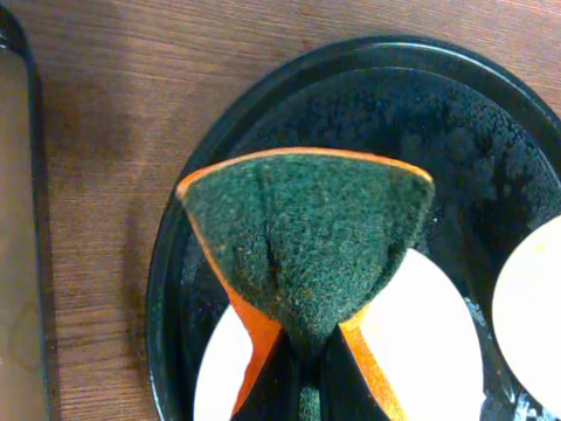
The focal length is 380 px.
The sponge at (305, 239) is how far from the camera? 8.4 cm
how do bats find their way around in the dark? many bats use echolocation, making calls and listening for the echoes.
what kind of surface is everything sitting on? a brown wooden surface
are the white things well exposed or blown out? they look blown out, with almost no detail showing.
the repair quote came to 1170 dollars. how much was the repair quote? 1170 dollars
Does pixel (347, 244) fall at a range of less than 4.8 cm from the camera? no
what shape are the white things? round
